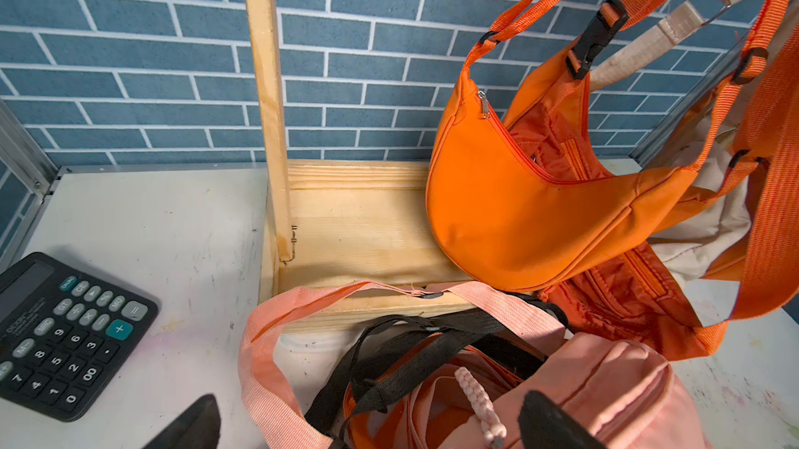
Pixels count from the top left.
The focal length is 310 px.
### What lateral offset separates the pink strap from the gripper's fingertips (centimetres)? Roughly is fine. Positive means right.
-5

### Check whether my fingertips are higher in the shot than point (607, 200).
no

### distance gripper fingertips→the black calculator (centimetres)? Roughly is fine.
39

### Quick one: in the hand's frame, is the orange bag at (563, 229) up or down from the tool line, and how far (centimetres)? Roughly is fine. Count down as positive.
6

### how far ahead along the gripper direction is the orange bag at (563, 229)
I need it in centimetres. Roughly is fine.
22

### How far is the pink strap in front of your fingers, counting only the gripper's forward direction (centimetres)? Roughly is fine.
7

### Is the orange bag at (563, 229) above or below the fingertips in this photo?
above

